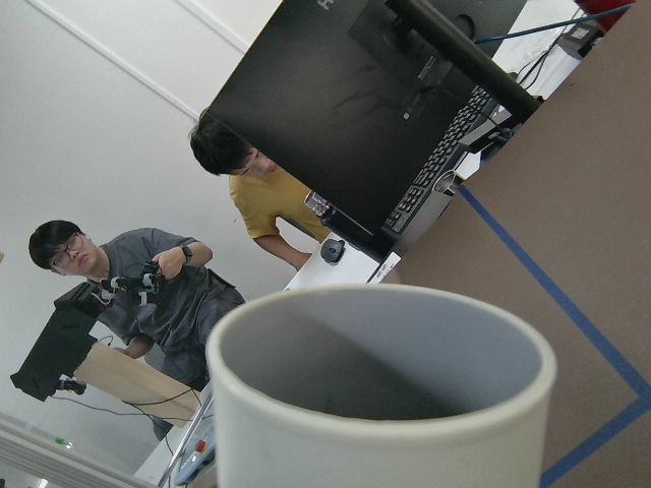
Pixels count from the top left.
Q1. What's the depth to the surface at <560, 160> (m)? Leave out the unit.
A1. 0.516

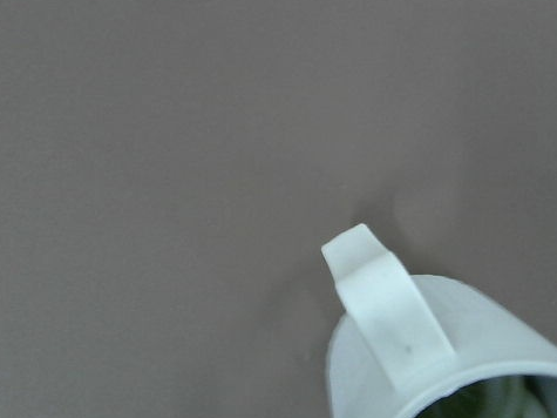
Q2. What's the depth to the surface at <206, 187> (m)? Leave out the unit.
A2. 0.223

